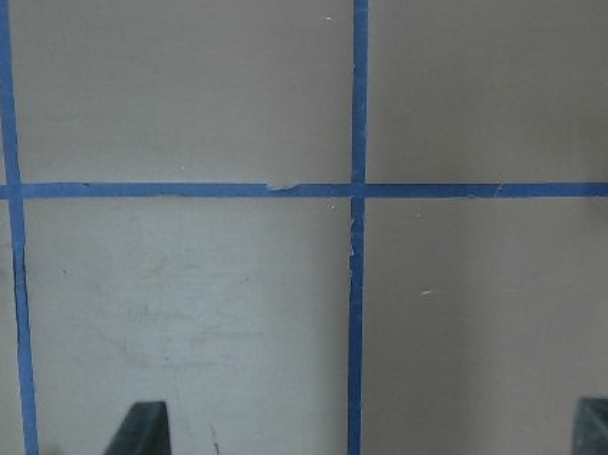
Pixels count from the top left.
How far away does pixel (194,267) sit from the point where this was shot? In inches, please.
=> About 19 inches.
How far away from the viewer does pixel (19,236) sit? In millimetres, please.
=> Roughly 479 millimetres from the viewpoint.
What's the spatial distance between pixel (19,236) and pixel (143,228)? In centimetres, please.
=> The distance is about 9 centimetres.
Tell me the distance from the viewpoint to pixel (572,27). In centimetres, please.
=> It's roughly 46 centimetres from the lens.
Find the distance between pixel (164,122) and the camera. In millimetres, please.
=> I'd estimate 468 millimetres.
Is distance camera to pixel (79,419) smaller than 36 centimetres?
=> No
